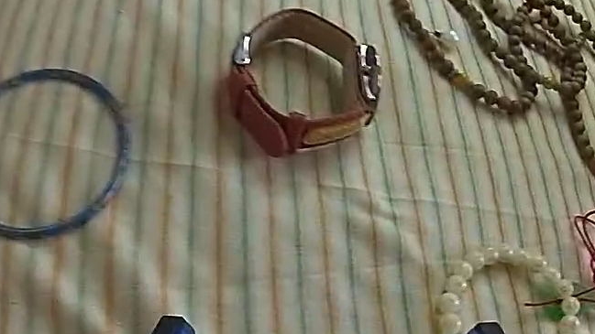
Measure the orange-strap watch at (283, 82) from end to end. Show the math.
Actual size ≈ 5.9 cm
Edges: (227, 97), (377, 59)
Size in pixels = √((377 - 227)² + (97 - 59)²) = 155 px
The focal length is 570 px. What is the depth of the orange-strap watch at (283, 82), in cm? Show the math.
Depth = focal length × actual size / size in pixels = 570 × 5.9 / 155 = 21.7 cm
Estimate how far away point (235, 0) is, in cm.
24.1
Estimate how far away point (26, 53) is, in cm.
20.2
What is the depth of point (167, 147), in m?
0.200
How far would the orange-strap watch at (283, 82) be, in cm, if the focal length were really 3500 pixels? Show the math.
Depth = focal length × actual size / size in pixels = 3500 × 5.9 / 155 = 133.2 cm
